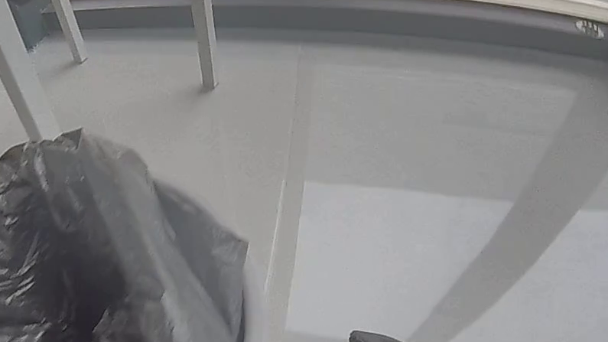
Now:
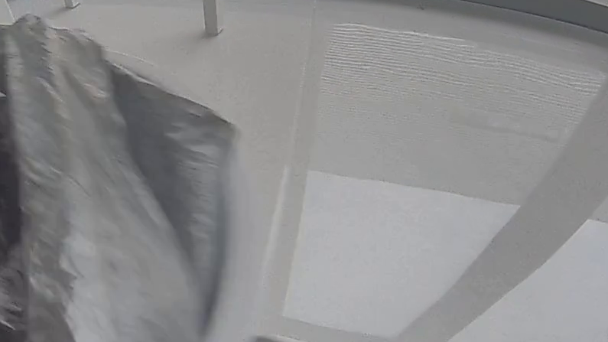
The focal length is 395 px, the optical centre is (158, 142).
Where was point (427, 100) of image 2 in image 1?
[398, 140]
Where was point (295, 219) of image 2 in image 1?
[286, 253]
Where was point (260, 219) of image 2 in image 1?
[257, 255]
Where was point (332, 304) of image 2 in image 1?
[317, 321]
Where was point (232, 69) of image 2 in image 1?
[228, 120]
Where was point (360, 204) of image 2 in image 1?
[339, 238]
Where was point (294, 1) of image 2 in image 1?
[280, 49]
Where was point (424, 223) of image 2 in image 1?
[393, 251]
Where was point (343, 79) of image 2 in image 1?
[324, 124]
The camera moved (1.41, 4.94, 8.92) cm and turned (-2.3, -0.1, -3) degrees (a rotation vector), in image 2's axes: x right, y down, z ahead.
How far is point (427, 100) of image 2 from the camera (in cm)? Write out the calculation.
Same point in image 1: (398, 140)
Lens distortion: too large to triangulate
Estimated depth ≈ 46.3 cm
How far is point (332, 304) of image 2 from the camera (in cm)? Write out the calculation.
Same point in image 1: (317, 321)
Lens distortion: too large to triangulate
Estimated depth ≈ 31.6 cm
